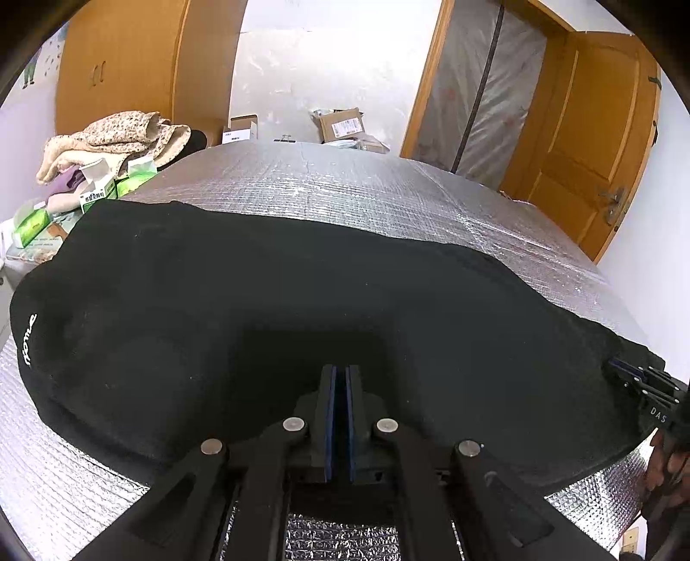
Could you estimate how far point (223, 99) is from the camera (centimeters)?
92.9 cm
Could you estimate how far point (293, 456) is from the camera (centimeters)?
6.5 cm
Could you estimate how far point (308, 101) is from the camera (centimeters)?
104.9 cm
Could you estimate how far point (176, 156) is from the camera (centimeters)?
55.0 cm
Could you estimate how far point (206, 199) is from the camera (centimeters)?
24.7 cm
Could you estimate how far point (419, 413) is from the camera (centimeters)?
11.4 cm
